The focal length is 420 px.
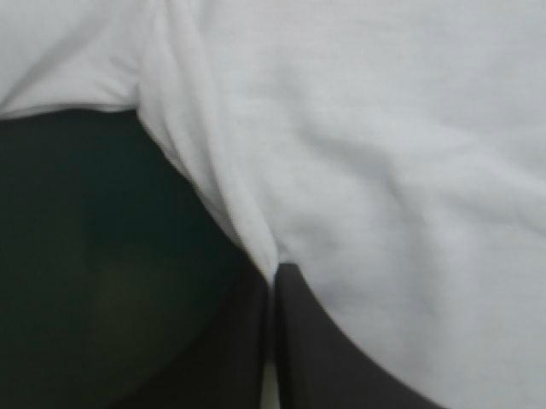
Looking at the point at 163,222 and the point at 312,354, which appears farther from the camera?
the point at 163,222

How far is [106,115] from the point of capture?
124 millimetres

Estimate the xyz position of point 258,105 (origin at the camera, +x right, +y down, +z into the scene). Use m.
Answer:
(-0.004, -0.024, 0.129)

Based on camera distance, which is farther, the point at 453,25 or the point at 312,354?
the point at 453,25

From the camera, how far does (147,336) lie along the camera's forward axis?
0.134 metres

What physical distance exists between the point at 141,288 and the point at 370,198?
76 millimetres

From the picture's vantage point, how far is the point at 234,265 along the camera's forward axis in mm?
131

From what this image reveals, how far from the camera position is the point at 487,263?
0.440 feet

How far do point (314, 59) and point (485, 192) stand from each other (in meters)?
0.066

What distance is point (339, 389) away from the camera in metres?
0.063

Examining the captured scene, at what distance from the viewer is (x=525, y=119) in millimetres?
134

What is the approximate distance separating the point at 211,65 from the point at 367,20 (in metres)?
0.050

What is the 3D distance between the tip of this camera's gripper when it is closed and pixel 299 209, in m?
0.026

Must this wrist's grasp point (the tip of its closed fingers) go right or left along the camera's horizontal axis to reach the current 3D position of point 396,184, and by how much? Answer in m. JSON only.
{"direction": "right", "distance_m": 0.037}

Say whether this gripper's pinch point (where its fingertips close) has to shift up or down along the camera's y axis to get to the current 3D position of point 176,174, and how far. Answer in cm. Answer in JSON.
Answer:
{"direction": "up", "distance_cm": 3.4}

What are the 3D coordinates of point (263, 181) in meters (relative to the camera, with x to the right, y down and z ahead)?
(-0.002, -0.001, 0.128)

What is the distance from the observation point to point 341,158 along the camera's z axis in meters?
0.129

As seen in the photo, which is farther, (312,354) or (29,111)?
(29,111)

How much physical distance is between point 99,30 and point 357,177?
0.086m

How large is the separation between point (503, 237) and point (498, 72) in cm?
5.2

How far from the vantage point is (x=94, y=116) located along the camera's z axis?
12.4 cm

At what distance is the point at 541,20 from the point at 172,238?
134 mm

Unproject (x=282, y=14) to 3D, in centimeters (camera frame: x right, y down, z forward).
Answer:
(0.4, -5.1, 12.8)

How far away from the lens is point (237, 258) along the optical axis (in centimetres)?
13.0

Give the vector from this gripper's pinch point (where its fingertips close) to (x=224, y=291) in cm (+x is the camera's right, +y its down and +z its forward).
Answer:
(-1.6, 0.2, 1.2)
